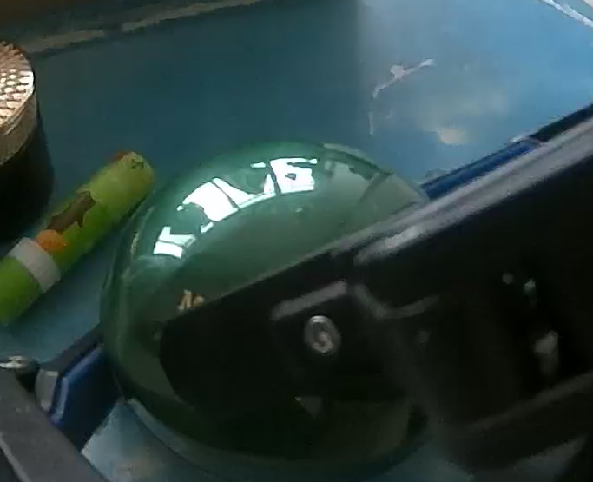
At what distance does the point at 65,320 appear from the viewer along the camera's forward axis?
0.577 feet

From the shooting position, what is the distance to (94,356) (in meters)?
0.121

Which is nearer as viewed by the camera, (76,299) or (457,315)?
(457,315)

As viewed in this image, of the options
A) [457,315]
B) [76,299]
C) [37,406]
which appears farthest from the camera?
[76,299]

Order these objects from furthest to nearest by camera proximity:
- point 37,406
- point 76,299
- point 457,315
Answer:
point 76,299
point 37,406
point 457,315

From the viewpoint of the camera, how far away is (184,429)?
0.381ft

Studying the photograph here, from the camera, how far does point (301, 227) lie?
0.404ft

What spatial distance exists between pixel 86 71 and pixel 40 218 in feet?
0.255

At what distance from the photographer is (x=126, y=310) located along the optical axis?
0.121 m

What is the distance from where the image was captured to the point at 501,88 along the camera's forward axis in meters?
0.264

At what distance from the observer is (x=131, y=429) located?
0.518 feet

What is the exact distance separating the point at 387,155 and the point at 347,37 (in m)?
0.077

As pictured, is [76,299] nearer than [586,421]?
No

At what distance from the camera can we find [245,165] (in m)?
0.134

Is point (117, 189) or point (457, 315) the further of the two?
point (117, 189)

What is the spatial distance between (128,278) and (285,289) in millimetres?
51

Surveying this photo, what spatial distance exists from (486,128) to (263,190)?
0.146 m

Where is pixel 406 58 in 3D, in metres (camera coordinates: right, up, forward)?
(0.048, 0.079, 0.271)

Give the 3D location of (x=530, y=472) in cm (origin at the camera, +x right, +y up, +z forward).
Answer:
(2.8, -2.9, 7.2)

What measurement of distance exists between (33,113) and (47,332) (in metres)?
0.065

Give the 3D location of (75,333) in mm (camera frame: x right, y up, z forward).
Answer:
(-62, -27, 174)

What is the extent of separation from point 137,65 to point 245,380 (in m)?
0.190

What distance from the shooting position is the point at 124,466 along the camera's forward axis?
15.1cm
